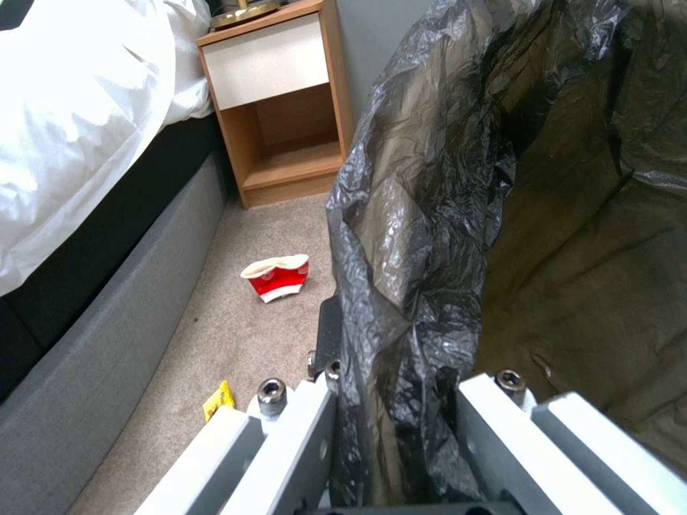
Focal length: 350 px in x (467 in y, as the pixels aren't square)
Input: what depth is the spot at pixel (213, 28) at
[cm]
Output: The spot at pixel (213, 28) sits 102.4cm from the camera.
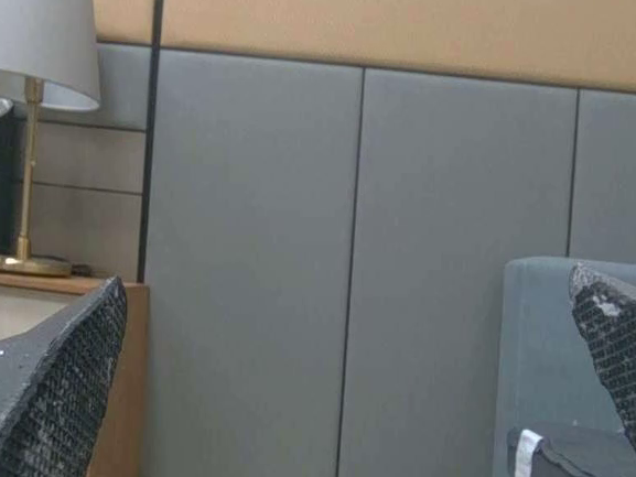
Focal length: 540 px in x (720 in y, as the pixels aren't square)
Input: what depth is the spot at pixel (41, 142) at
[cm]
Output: The spot at pixel (41, 142) sits 141.8cm from the camera.
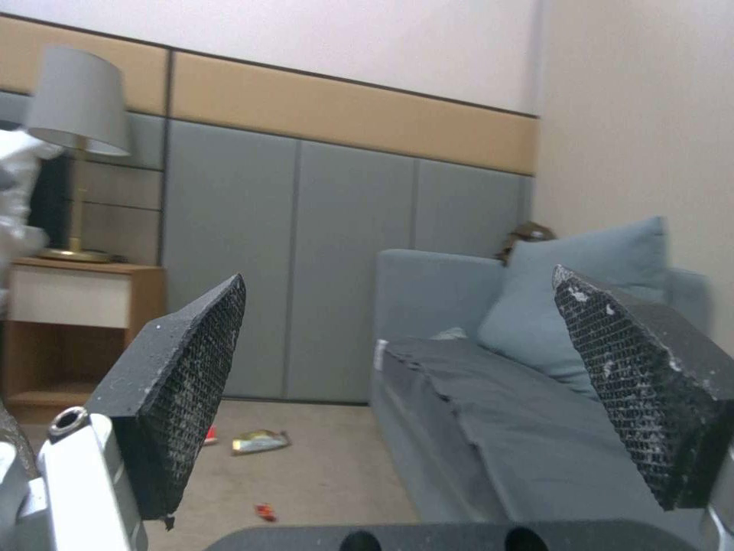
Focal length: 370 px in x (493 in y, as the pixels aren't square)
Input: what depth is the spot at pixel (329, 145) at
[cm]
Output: The spot at pixel (329, 145) sits 168.8cm from the camera.
